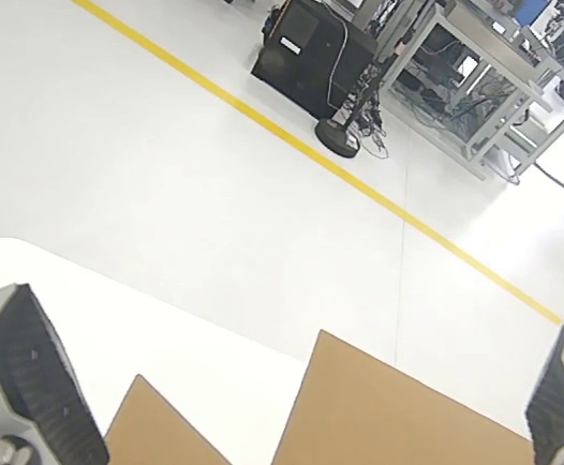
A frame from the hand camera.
How far are point 487,355 and point 113,35 from each other (m)?
Answer:
2.16 m.
Is point 487,355 set back farther from the camera than point 555,306?
Answer:
No.
Could you estimate how far point 113,35 is from the camera (m)?
Answer:
2.41 m.
Give the depth of point 78,218 relative to the camera. (Unit: m)
Answer:
1.59 m.
Report the depth value at point 40,23. (Unit: m)
Answer:
2.19 m.
What's the distance to point 164,321 from the camera position (m)?
Answer:
0.60 m.
